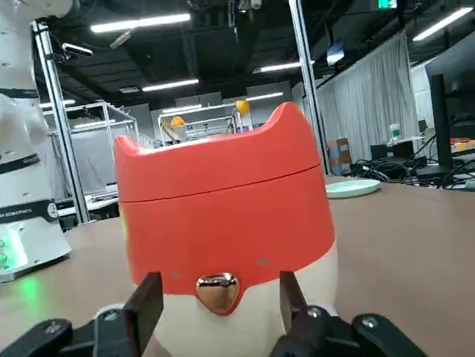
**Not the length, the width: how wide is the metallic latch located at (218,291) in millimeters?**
25 mm

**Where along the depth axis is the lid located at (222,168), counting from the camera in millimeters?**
170 mm

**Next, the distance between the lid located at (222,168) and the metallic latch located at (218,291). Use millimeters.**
73 mm

